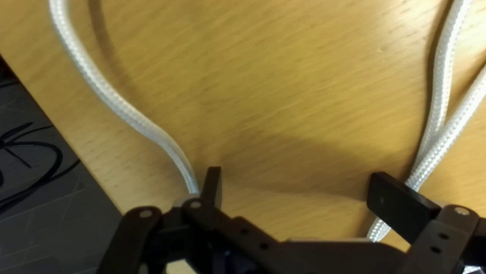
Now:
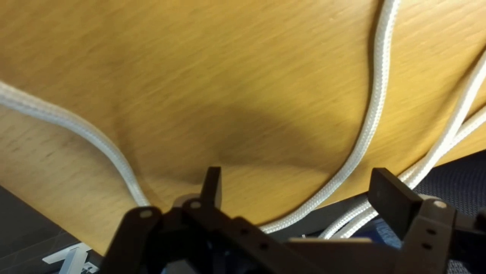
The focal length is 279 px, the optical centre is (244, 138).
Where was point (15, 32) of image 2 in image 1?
[154, 72]
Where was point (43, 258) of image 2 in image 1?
out of view
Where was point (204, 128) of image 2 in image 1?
[287, 164]
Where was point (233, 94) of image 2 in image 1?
[320, 135]
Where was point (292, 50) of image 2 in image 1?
[382, 98]
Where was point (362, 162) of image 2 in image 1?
hidden
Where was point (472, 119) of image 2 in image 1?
out of view
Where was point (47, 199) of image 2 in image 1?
hidden
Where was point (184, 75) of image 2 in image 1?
[277, 115]
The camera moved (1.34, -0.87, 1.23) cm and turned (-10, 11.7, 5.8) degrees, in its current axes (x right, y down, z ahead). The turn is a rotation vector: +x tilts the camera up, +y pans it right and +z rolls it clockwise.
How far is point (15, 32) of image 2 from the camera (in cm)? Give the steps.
In image 1: (154, 72)
Lens distortion: small
Without the rotation = (154, 72) rotated by (10, -11.7, -5.8) degrees = (67, 22)
Parallax in x = 67 - 15 = 52 px
Pixels from centre = 67 - 244 = -177 px
Depth = (focal length * move right - pixels from centre * move ahead) / parallax = (279 * 1.34 - (-177) * 1.23) / 52 = (373.86 - (-217.71)) / 52 = 591.57 / 52 = 11.4 cm
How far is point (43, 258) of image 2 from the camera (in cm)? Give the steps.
In image 1: out of view, so can't triangulate
Estimated depth ~ 176.7 cm
